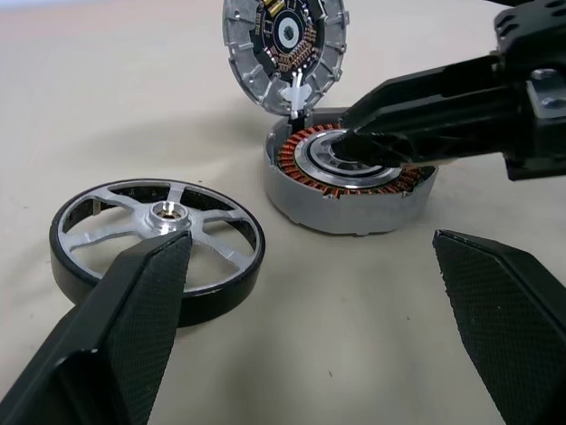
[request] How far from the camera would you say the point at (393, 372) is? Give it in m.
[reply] About 0.125 metres.
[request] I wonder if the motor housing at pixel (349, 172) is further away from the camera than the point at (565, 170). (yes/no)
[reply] Yes.
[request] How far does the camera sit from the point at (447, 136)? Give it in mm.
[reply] About 144 millimetres.
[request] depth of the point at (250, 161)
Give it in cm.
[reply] About 23.6 centimetres.
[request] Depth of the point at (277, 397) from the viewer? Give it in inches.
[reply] About 4.6 inches.
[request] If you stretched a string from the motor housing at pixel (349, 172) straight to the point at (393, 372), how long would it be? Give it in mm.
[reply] About 98 millimetres.
